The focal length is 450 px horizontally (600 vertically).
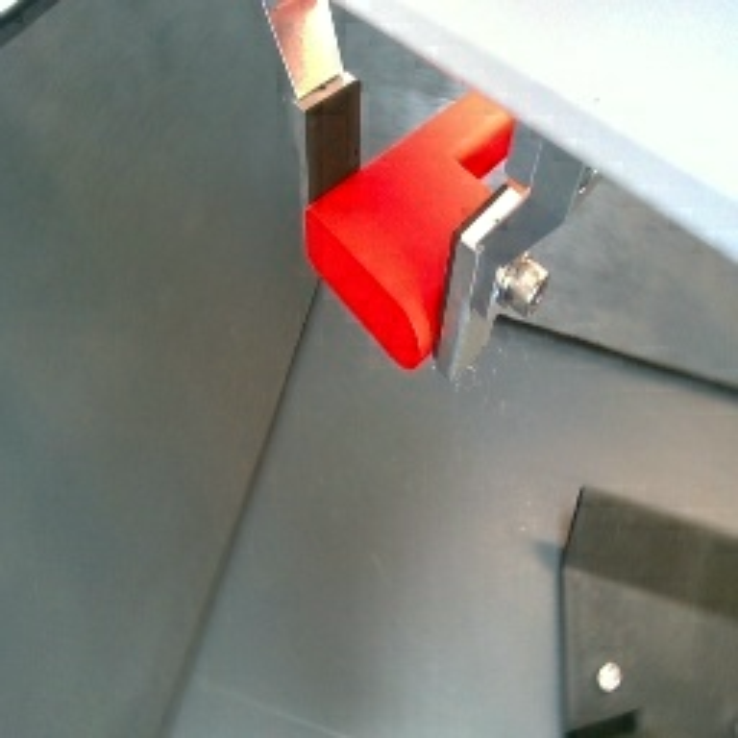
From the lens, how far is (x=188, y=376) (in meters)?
0.268

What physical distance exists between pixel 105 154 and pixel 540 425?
1.030 feet

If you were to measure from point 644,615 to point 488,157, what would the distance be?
23.4cm

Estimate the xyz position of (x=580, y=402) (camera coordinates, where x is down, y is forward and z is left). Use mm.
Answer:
(18, 350, -172)

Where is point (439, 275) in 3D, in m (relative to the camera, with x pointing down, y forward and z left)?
(-0.022, 0.138, -0.024)

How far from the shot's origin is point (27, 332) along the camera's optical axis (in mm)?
206

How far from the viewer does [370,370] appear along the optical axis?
0.348 metres

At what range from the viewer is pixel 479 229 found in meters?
0.108

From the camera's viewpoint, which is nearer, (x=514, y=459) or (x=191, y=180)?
(x=191, y=180)

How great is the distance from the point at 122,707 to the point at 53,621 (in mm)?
47

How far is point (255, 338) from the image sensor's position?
12.32 inches

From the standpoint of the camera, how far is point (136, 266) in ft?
0.825

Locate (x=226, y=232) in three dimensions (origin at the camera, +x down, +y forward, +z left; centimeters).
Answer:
(-7.1, 30.5, 9.1)

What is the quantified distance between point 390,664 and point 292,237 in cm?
24.0

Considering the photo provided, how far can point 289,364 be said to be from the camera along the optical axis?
33.8 centimetres

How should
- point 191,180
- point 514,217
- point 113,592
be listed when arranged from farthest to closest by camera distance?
1. point 191,180
2. point 113,592
3. point 514,217

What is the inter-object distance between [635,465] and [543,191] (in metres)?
0.292

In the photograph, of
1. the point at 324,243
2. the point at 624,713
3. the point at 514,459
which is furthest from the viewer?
the point at 514,459

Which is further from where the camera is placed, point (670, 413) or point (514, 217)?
point (670, 413)

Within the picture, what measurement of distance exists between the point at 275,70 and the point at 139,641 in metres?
0.322

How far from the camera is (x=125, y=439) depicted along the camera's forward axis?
0.234 metres

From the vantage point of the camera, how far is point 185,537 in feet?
0.829

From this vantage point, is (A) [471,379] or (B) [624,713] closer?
(B) [624,713]
